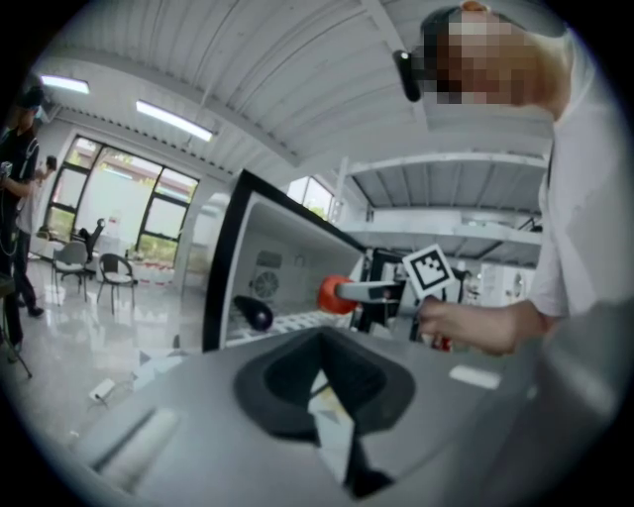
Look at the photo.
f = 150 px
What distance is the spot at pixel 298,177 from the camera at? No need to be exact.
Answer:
About 104 inches from the camera.
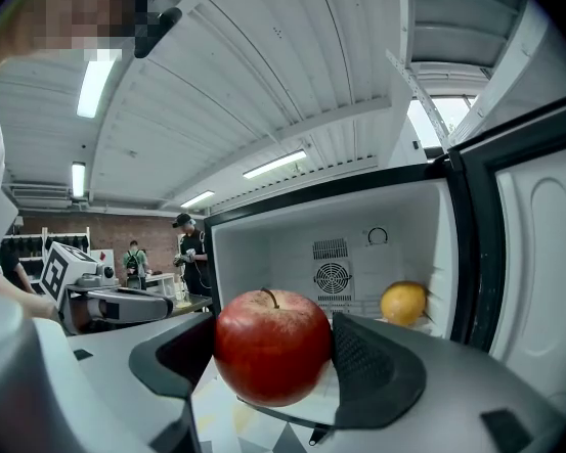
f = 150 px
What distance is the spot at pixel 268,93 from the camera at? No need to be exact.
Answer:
About 59 inches from the camera.
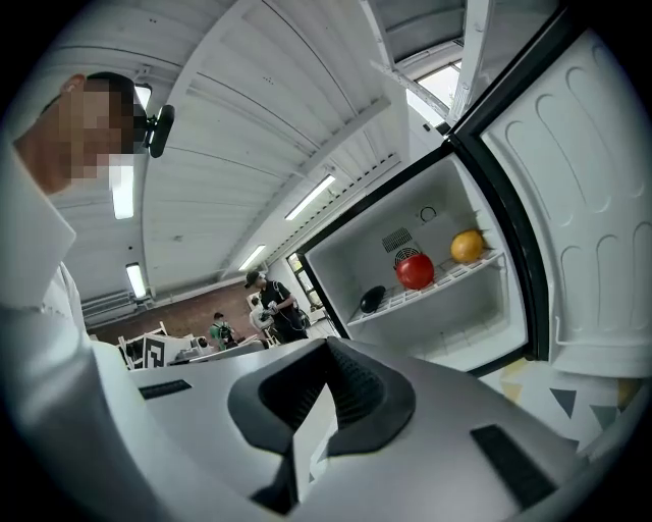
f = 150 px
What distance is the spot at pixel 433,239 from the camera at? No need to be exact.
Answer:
About 16 inches from the camera.
